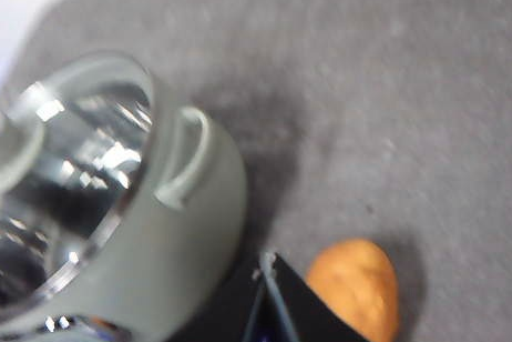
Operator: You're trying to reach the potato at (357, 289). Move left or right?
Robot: right
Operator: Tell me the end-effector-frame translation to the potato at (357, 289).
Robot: right by 6cm / down by 10cm / forward by 14cm
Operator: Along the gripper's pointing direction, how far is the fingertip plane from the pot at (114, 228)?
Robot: 17cm
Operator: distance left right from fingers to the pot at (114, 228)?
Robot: left by 10cm
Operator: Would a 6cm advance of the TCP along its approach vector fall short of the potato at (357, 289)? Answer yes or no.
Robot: yes
